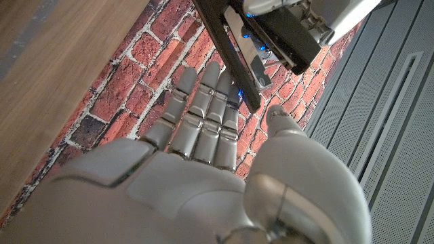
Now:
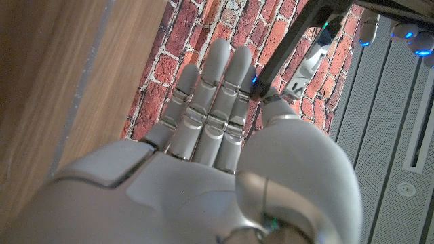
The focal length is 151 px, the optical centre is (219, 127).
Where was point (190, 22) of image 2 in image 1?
[183, 11]
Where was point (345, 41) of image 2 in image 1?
[320, 75]
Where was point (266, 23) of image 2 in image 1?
hidden
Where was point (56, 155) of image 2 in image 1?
out of view
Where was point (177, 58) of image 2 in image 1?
[161, 42]
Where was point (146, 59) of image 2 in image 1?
[126, 32]
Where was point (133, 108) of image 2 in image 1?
[99, 80]
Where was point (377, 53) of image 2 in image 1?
[344, 94]
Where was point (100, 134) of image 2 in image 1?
[47, 97]
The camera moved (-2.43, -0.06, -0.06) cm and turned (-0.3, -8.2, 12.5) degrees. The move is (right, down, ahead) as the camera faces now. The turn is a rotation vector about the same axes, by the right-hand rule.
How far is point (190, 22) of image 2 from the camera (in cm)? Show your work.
In image 1: (183, 11)
Lens distortion: small, but non-square pixels can throw off triangulation
Estimated depth: about 52.3 cm
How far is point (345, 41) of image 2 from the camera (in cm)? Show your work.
In image 1: (320, 75)
Lens distortion: small, but non-square pixels can throw off triangulation
Estimated depth: about 70.8 cm
